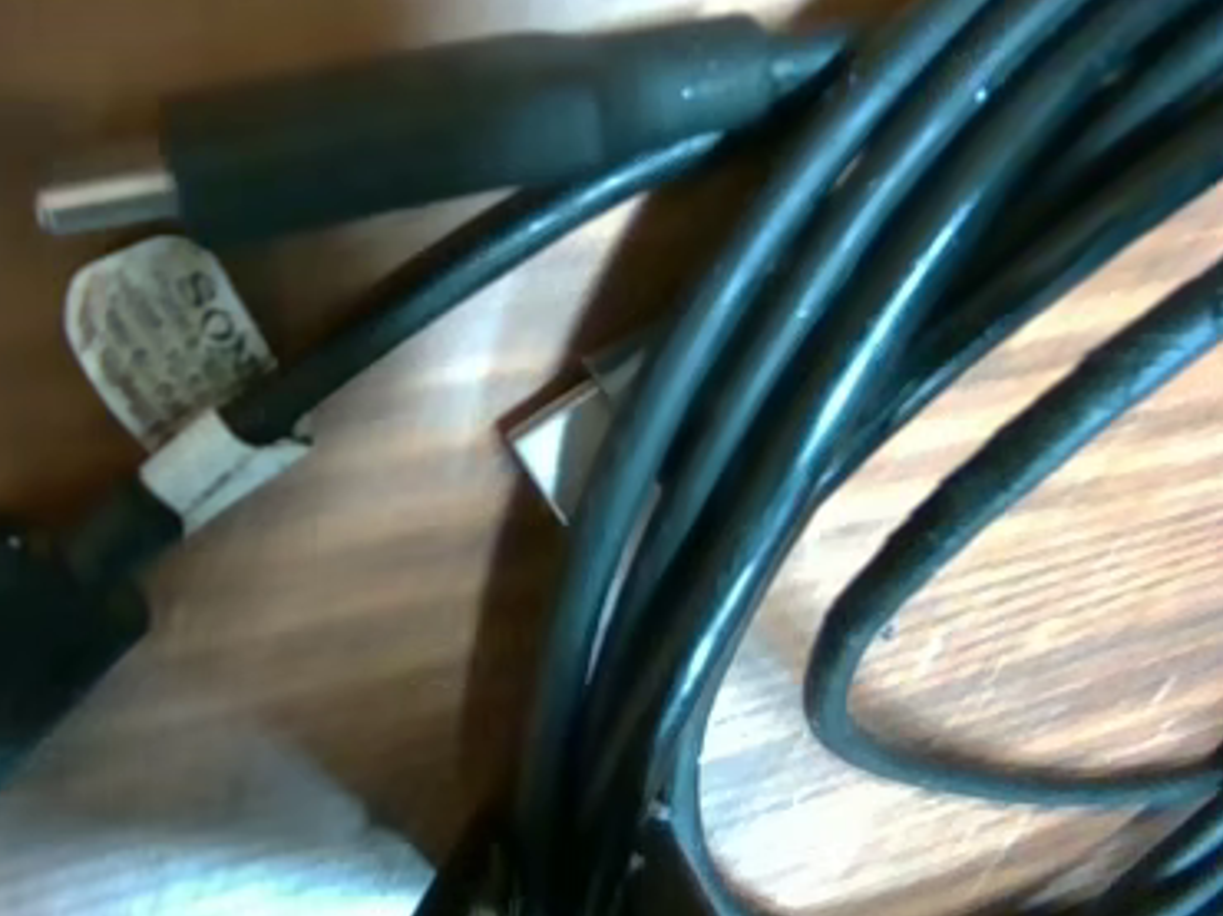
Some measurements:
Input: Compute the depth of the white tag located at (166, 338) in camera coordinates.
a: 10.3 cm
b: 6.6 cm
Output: b
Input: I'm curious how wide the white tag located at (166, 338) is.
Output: 1.0 cm
